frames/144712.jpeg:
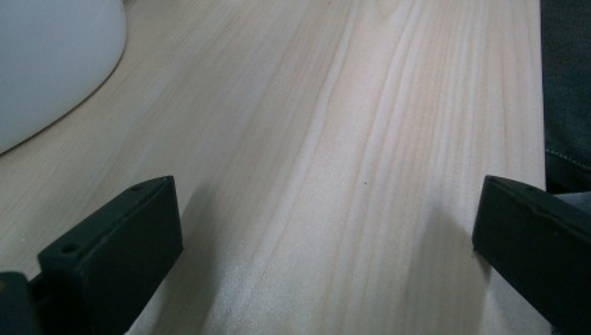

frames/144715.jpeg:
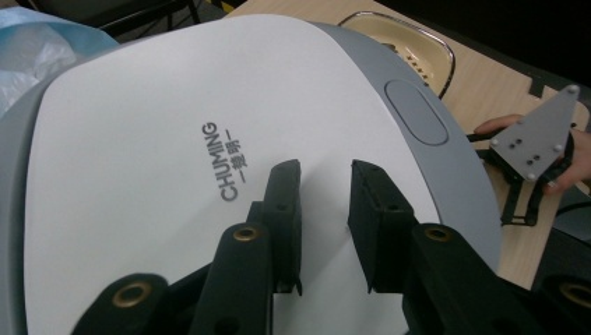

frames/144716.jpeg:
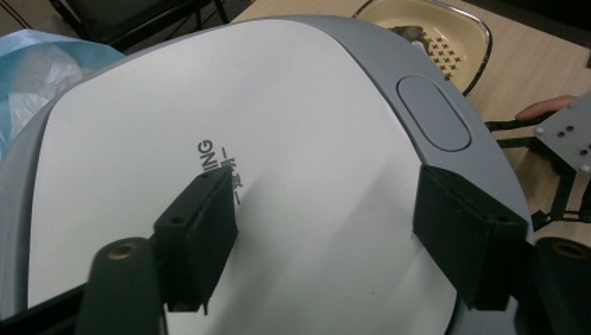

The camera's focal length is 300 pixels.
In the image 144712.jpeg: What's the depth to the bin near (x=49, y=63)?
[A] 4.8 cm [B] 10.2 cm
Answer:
B
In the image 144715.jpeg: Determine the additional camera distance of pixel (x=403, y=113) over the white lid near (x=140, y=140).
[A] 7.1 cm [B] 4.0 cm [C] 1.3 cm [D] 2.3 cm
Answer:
B
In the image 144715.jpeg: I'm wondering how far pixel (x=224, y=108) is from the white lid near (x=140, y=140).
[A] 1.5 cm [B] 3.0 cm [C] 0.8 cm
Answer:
B
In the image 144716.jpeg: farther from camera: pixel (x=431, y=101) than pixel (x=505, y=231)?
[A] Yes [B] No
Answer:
A
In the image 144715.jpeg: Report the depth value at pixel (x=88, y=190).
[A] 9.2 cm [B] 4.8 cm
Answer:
A
